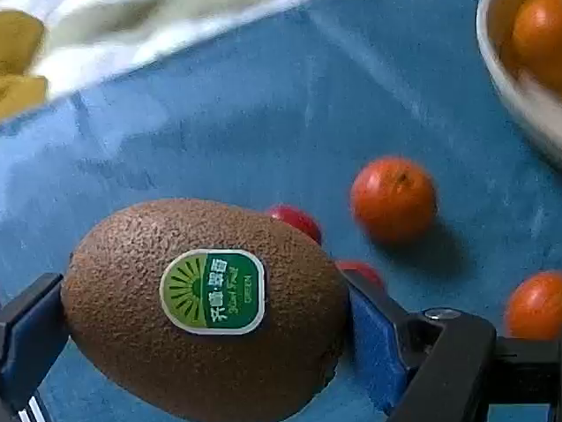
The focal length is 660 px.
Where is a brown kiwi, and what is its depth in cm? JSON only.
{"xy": [203, 311], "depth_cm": 11.7}
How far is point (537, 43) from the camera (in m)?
0.328
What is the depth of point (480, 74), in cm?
36.1
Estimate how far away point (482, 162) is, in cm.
31.3
